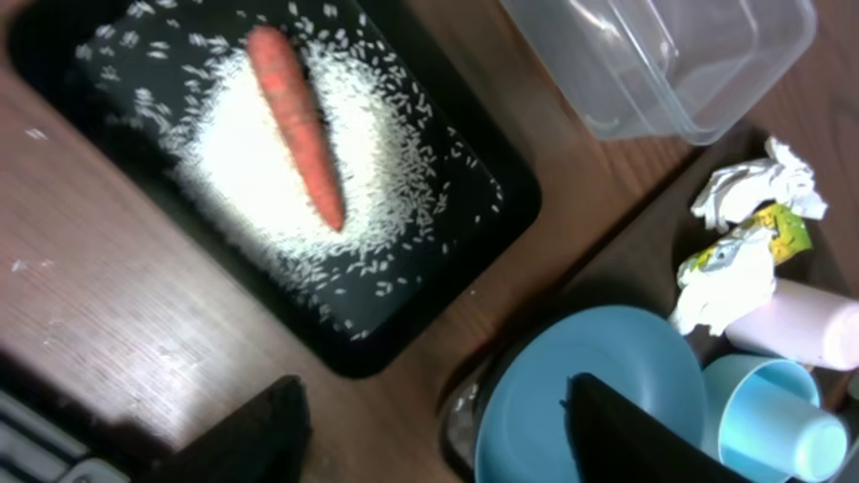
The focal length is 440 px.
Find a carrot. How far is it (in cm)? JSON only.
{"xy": [275, 62], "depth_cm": 25.4}
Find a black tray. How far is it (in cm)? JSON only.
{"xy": [55, 26], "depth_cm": 23.1}
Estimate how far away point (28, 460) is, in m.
0.249
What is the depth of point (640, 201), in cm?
37.3
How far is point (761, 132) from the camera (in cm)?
39.8
